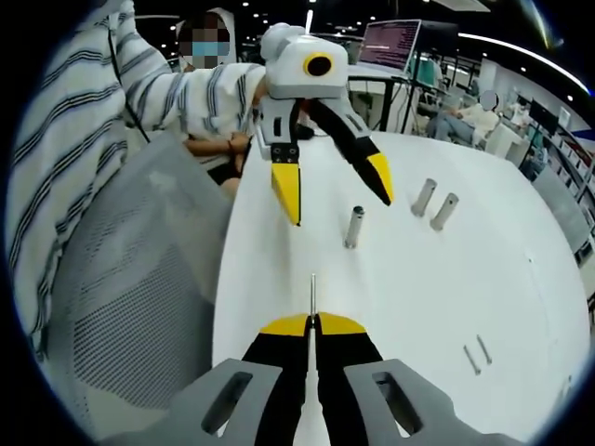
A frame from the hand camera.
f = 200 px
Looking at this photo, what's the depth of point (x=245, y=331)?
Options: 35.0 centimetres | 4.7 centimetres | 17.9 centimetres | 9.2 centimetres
17.9 centimetres
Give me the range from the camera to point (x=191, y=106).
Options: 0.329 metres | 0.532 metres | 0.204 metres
0.204 metres
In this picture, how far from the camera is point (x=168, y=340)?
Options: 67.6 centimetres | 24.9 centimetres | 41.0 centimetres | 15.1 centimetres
15.1 centimetres
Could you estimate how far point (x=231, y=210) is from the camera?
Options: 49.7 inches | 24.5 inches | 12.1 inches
12.1 inches
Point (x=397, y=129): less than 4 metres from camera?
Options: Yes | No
Yes
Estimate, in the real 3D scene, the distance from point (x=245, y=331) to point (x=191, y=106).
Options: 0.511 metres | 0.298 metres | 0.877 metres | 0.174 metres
0.298 metres
